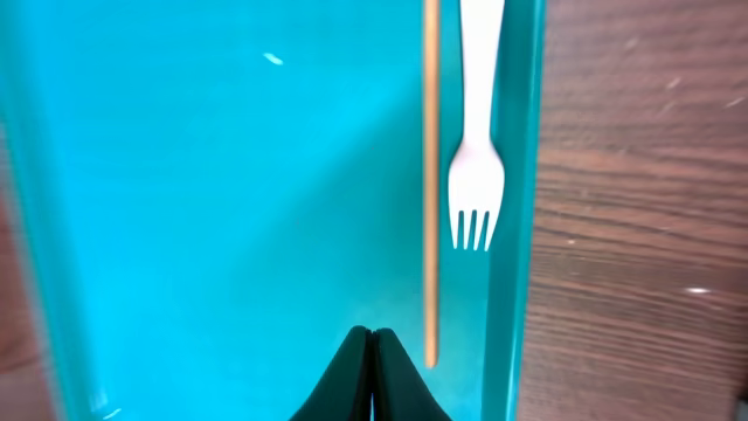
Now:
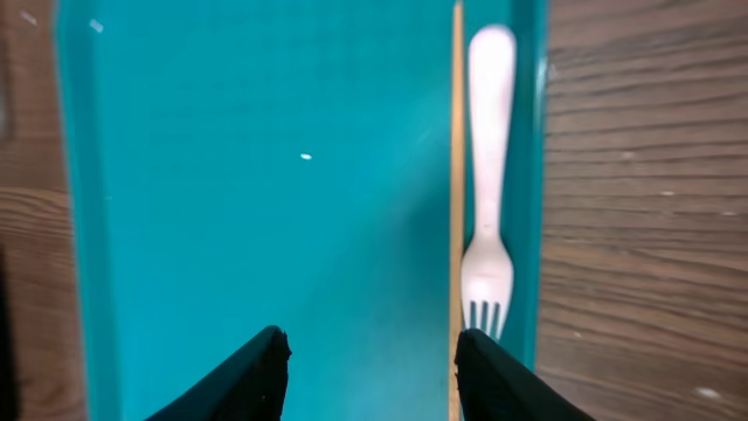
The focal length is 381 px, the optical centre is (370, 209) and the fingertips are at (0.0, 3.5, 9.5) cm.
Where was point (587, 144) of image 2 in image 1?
[588, 33]
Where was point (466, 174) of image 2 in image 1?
[452, 72]
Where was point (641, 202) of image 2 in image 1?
[642, 96]
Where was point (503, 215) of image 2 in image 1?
[495, 117]
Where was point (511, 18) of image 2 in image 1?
out of view
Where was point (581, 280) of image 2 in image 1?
[576, 184]
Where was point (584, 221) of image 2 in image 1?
[582, 121]
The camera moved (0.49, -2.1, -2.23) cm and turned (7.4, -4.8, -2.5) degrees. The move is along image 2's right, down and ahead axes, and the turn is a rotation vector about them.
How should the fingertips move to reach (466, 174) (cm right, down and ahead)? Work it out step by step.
Match in image 1: (452, 72)
Lens distortion: small
Corrected for the turn = (452, 72) rotated by (-7.4, 4.8, 2.5) degrees = (487, 127)
Shift in y = 127 - 174 = -47 px
Pixels from centre = 127 - 209 = -82 px
Depth = (focal length * move down - pixels from centre * move ahead) / shift = (381 * (-2.1) - (-82) * (-2.23)) / (-47) = (-800.1 - 182.86) / (-47) = -982.96 / (-47) = 20.9 cm
Right of the camera = (x - centre x) * depth / focal length = (466 - 370) * 20.9 / 381 = 5.3 cm
Down from the camera = (y - centre y) * depth / focal length = (174 - 209) * 20.9 / 381 = -1.9 cm
From the fingertips = (right, down, depth) - fingertips = (5.3, -1.9, 20.9) - (0.0, 3.5, 9.5) = (5.3, -5.4, 11.4) cm
Would the fingertips close on that exact spot? no
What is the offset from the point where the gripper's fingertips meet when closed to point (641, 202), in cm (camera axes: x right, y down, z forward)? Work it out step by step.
Match in image 1: (642, 96)
Lens distortion: small
Corrected for the turn = (642, 96) rotated by (-7.4, 4.8, 2.5) degrees = (688, 155)
Shift in x = 688 - 641 = 47 px
Pixels from centre = 688 - 370 = 318 px
Depth = (focal length * move right - pixels from centre * move ahead) / shift = (381 * 0.49 - 318 * (-2.23)) / 47 = (186.69 - (-709.14)) / 47 = 895.83 / 47 = 19.1 cm
Right of the camera = (x - centre x) * depth / focal length = (641 - 370) * 19.1 / 381 = 13.6 cm
Down from the camera = (y - centre y) * depth / focal length = (202 - 209) * 19.1 / 381 = -0.4 cm
From the fingertips = (right, down, depth) - fingertips = (13.6, -0.4, 19.1) - (0.0, 3.5, 9.5) = (13.6, -3.9, 9.6) cm
Would the fingertips close on that exact spot? no
